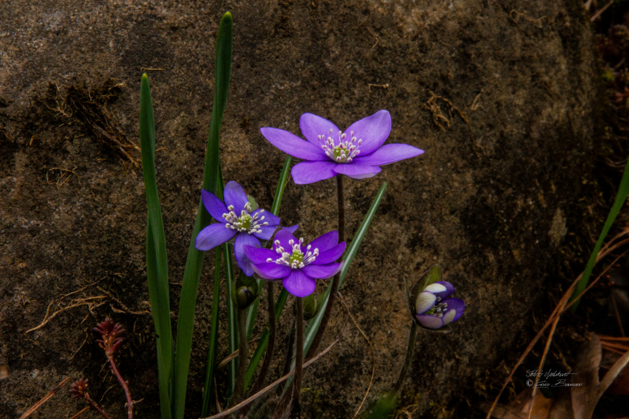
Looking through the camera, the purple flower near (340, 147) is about nine centimetres away.
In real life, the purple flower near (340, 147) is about three centimetres long.
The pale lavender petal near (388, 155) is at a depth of nine centimetres.
